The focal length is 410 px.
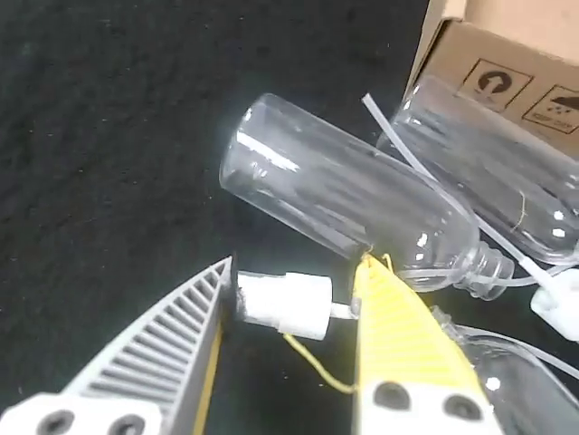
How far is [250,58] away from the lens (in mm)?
217

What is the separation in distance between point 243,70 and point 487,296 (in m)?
0.15

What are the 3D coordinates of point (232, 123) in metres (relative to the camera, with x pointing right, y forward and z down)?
(-0.024, 0.200, -0.043)

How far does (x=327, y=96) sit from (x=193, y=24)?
0.09 meters

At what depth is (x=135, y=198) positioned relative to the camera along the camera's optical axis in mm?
183

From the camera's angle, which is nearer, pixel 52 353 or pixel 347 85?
pixel 52 353

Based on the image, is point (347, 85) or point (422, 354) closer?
point (422, 354)

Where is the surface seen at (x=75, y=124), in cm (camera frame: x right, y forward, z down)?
(-9.8, 19.7, -4.2)

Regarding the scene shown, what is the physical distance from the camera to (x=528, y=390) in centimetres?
13.1

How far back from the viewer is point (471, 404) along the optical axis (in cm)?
7.7

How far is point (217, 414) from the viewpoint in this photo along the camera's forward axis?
15.3 cm

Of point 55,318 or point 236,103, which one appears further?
point 236,103

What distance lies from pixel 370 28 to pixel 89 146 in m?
0.16

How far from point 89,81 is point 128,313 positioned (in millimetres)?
119

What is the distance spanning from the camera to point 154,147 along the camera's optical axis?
19.3 centimetres

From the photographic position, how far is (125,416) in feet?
0.23

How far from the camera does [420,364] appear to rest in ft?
0.29
